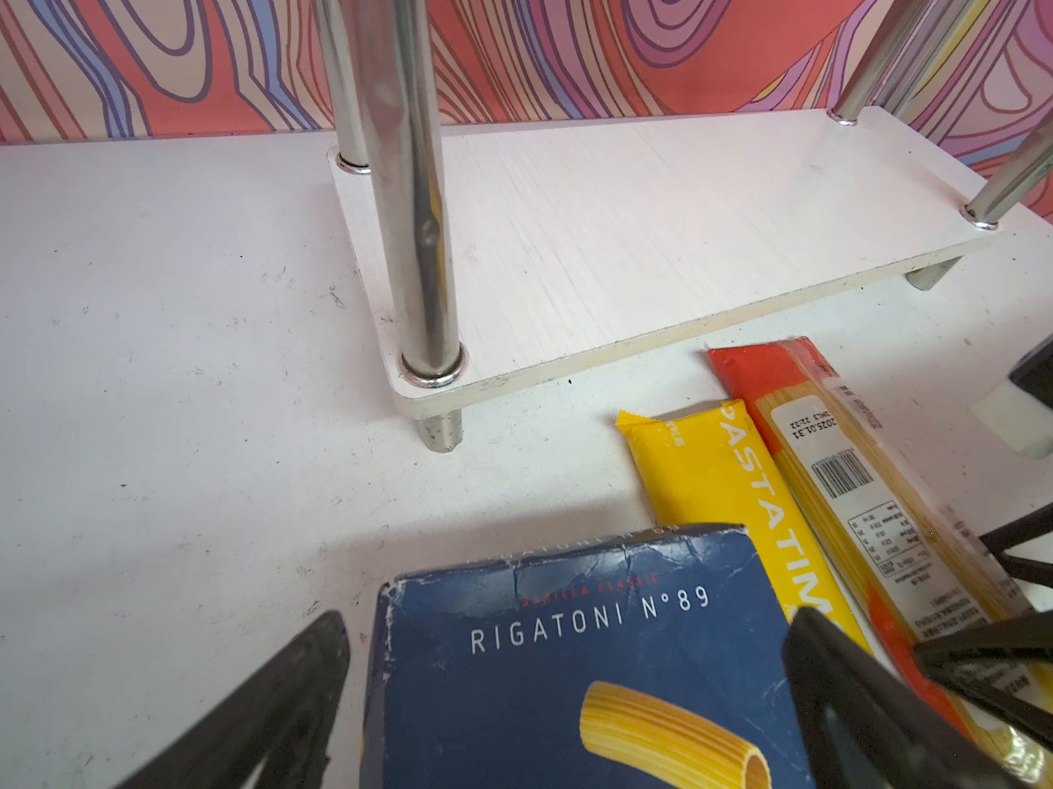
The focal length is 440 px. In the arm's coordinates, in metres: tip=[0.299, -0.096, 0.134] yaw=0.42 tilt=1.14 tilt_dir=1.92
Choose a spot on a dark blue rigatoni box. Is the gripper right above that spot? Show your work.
Dark blue rigatoni box: at (588, 664)
Spot straight below the gripper: (531, 681)
Error right in the picture ≈ 0.019 m
Error up in the picture ≈ 0.005 m
Picture right, in the arm's axes = (cos(yaw), sin(yaw)) = (cos(0.42), sin(0.42)) = (0.913, 0.408)
Picture up, in the arm's axes = (-sin(yaw), cos(yaw)) = (-0.408, 0.913)
Move = error right × picture right + error up × picture up = 0.019 × (0.913, 0.408) + 0.005 × (-0.408, 0.913) = (0.015, 0.012) m
New position = tip + move = (0.299, -0.096) + (0.015, 0.012) = (0.314, -0.084) m
Length of the move = √(0.015² + 0.012²) = 0.019 m
Lined up (within 0.02 m)? 0.019 < 0.02, so yes
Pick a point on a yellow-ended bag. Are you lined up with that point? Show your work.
Yellow-ended bag: at (701, 458)
Spot straight below the gripper: (531, 681)
Error right in the picture ≈ 0.094 m
Error up in the picture ≈ 0.102 m
Picture right, in the arm's axes = (cos(yaw), sin(yaw)) = (cos(0.42), sin(0.42)) = (0.913, 0.408)
Picture up, in the arm's axes = (-sin(yaw), cos(yaw)) = (-0.408, 0.913)
Move = error right × picture right + error up × picture up = 0.094 × (0.913, 0.408) + 0.102 × (-0.408, 0.913) = (0.044, 0.131) m
New position = tip + move = (0.299, -0.096) + (0.044, 0.131) = (0.343, 0.035) m
Length of the move = √(0.044² + 0.131²) = 0.138 m
Lined up (within 0.02 m)? 0.138 ≥ 0.02, so no
